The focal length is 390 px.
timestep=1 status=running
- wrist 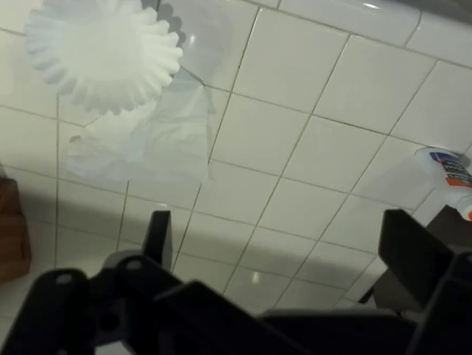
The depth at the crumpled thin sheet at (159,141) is 55.3 cm.
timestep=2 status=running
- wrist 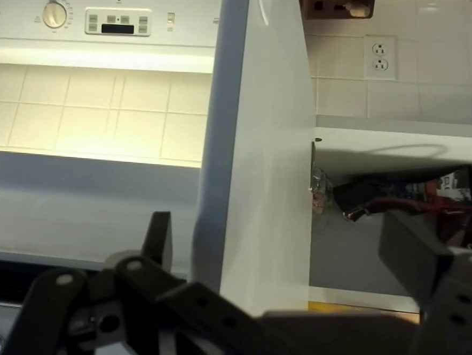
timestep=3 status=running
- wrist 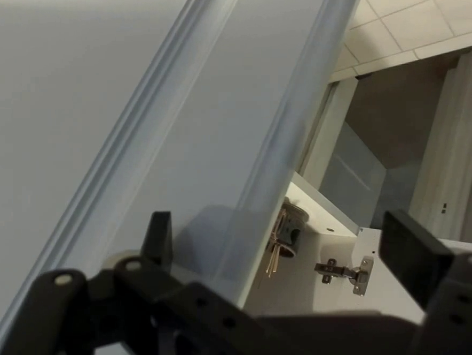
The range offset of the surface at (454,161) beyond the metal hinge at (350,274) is 99.9 cm.
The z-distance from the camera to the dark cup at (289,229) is 68.5 cm.
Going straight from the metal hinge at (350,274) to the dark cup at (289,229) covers 12.6 cm.
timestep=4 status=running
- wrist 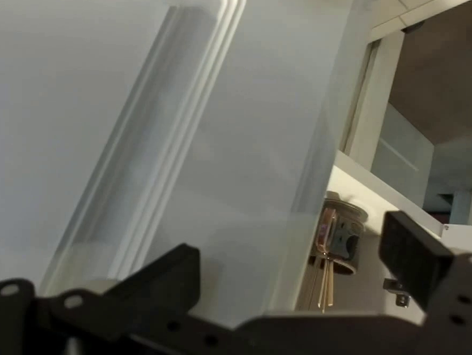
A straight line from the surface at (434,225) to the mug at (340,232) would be 11.6 cm long.
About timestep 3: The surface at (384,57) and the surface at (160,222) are 97.6 cm apart.
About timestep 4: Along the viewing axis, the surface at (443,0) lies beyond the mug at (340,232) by 28.0 cm.
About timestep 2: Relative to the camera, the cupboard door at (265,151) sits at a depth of 22.2 cm.
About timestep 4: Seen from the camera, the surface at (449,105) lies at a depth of 232.7 cm.
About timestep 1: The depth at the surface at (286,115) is 53.0 cm.
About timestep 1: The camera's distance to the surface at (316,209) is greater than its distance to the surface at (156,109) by 12.0 cm.
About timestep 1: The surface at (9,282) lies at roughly 69.2 cm from the camera.
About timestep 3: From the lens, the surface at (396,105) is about 239.5 cm away.
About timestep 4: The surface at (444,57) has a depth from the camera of 202.3 cm.
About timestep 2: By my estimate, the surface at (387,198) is 70.5 cm from the camera.
